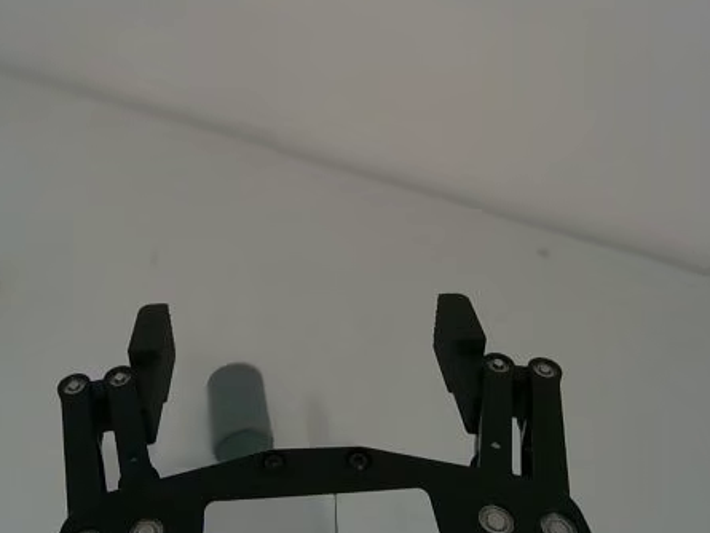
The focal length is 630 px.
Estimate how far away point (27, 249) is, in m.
0.381
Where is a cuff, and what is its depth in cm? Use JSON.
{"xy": [235, 406], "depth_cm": 27.6}
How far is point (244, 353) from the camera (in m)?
0.326
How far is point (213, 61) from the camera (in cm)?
51.2
